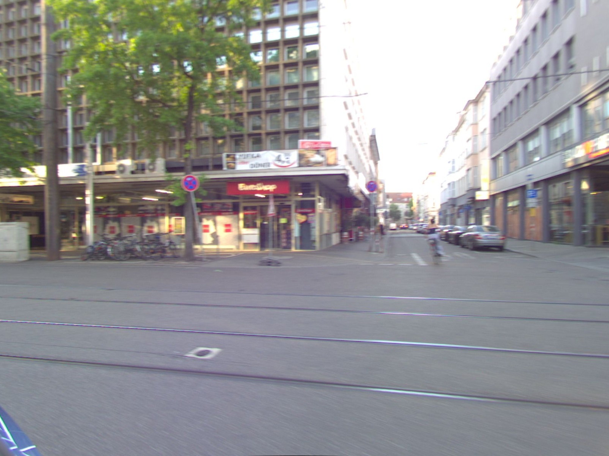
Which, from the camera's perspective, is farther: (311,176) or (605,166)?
(605,166)

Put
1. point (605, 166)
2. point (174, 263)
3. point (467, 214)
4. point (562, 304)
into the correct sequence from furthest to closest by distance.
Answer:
point (467, 214) > point (605, 166) > point (174, 263) > point (562, 304)

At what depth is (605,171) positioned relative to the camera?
18.7 m

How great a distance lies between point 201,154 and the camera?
19.8 m

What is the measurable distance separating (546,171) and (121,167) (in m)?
24.1

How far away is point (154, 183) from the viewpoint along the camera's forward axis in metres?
18.0

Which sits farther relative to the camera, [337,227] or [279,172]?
[337,227]

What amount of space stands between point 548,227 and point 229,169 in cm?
1995

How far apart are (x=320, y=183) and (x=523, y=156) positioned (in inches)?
710

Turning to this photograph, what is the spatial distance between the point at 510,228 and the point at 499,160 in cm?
669

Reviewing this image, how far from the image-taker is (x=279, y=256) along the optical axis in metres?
16.7

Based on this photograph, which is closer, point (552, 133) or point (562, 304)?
point (562, 304)

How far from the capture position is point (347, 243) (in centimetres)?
2588

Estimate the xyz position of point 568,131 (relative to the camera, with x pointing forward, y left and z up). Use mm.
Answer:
(23860, -16360, 5829)

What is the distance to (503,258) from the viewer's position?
56.1 ft

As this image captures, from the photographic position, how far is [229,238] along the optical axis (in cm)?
1946

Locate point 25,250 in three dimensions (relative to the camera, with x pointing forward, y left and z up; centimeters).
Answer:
(1604, 1192, -92)

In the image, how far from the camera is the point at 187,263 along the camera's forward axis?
47.2 ft

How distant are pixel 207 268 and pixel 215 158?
24.5ft

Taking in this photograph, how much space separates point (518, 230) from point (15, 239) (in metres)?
31.8

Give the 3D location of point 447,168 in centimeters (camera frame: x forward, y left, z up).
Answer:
(5935, -2217, 904)

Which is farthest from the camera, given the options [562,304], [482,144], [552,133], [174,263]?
[482,144]

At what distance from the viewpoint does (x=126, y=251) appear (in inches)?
602
